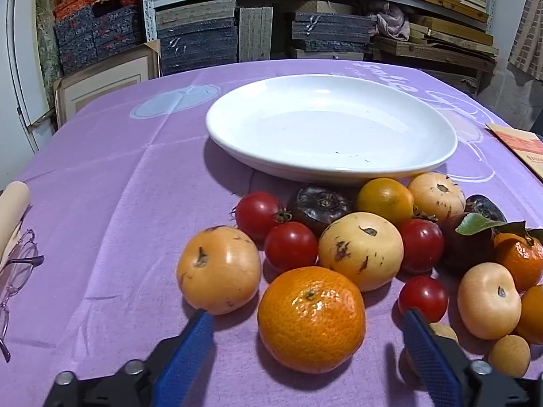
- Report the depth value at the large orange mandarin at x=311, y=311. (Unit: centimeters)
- about 10.1 cm
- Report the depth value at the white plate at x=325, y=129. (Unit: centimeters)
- about 27.8 cm
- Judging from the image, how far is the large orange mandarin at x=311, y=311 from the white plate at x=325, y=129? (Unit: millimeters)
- about 230 mm
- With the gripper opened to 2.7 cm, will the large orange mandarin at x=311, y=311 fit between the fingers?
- no
